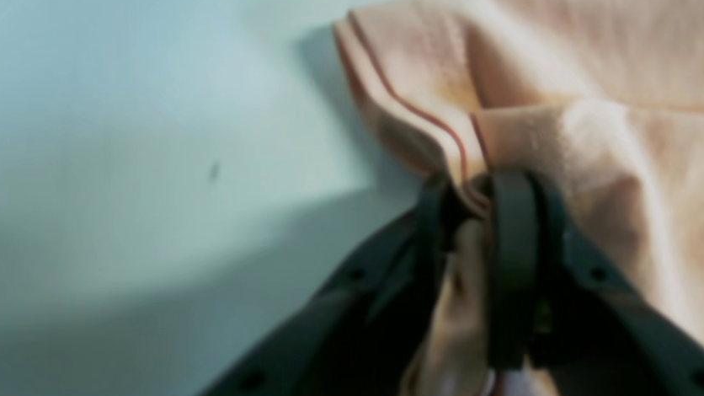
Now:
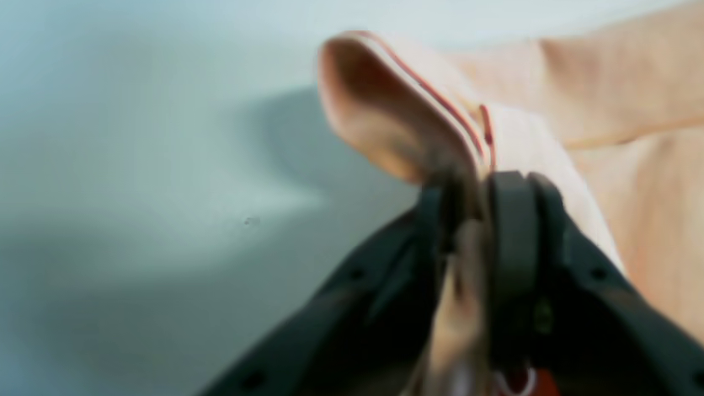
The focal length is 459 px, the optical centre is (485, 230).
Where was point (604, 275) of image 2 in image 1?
on the gripper
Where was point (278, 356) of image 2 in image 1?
on the gripper
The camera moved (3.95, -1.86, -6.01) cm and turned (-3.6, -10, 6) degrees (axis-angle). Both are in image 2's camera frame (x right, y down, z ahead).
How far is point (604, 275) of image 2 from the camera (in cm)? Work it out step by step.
In image 1: it moves with the camera, so can't triangulate
Depth ~ 8.9 cm
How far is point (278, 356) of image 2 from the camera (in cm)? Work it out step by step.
In image 1: it moves with the camera, so can't triangulate
Depth ~ 6.6 cm
